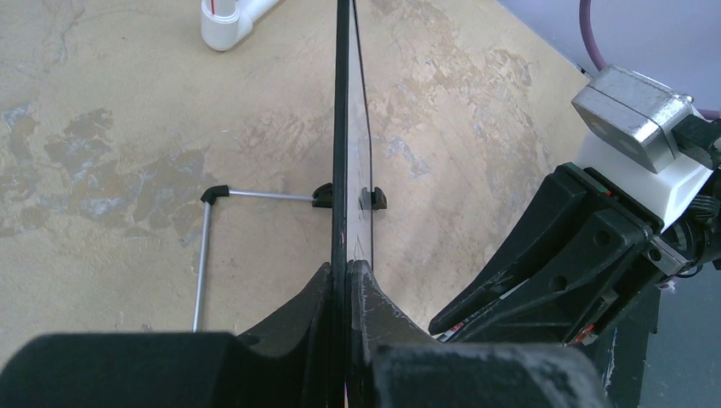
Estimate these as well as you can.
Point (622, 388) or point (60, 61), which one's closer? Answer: Point (60, 61).
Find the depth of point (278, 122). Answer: 37.1cm.
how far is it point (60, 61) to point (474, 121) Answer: 43.5cm.
